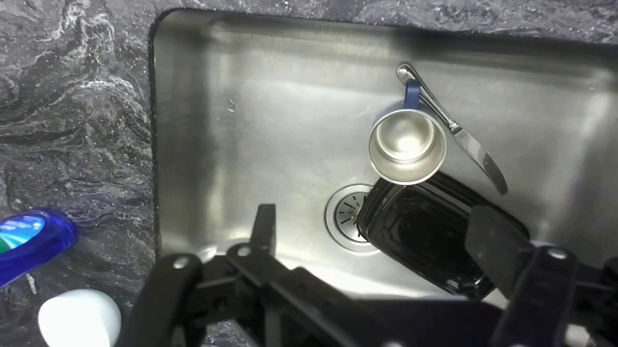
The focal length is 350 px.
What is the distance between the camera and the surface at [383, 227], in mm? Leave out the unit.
510
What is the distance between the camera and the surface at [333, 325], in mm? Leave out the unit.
76
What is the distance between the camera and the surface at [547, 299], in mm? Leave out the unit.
87
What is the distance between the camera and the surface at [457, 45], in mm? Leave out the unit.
447
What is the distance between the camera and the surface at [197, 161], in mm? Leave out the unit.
565
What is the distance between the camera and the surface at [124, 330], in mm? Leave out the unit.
82
